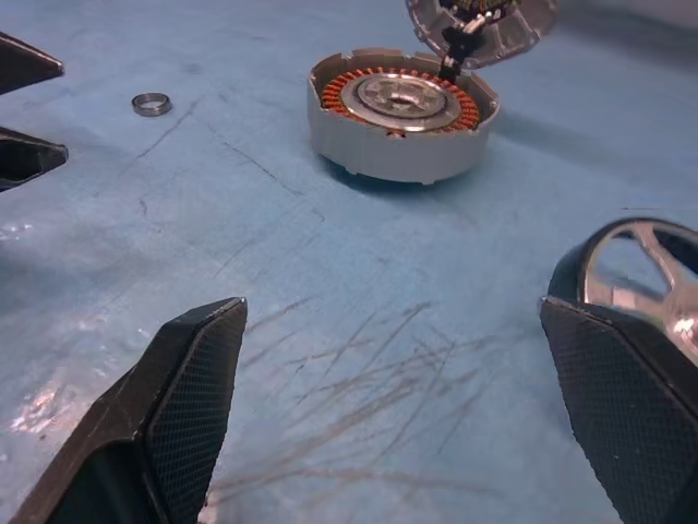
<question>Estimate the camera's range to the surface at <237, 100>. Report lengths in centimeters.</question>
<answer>about 25.8 cm</answer>
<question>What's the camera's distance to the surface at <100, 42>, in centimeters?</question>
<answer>about 29.8 cm</answer>
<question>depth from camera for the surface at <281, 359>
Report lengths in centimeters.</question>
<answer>about 14.7 cm</answer>
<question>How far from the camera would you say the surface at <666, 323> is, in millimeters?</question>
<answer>about 132 mm</answer>
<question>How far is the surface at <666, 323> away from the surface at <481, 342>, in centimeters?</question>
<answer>about 5.6 cm</answer>
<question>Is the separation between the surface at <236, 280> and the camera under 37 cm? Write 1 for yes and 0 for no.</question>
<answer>1</answer>
